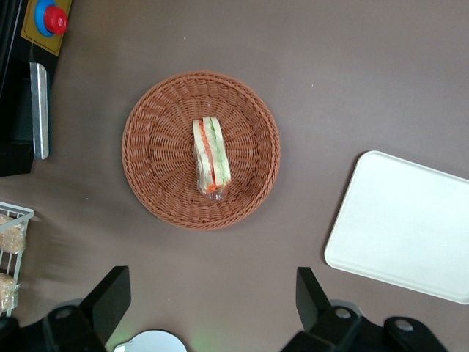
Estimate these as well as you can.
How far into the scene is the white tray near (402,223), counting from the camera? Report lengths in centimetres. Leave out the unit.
60.9
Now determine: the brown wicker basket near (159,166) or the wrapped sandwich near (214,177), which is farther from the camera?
brown wicker basket
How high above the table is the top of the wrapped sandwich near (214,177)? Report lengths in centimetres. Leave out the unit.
11.6
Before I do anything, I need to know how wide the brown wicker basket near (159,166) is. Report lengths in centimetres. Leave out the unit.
29.1
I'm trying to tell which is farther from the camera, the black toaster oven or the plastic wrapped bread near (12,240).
plastic wrapped bread
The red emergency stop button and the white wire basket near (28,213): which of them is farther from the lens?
white wire basket
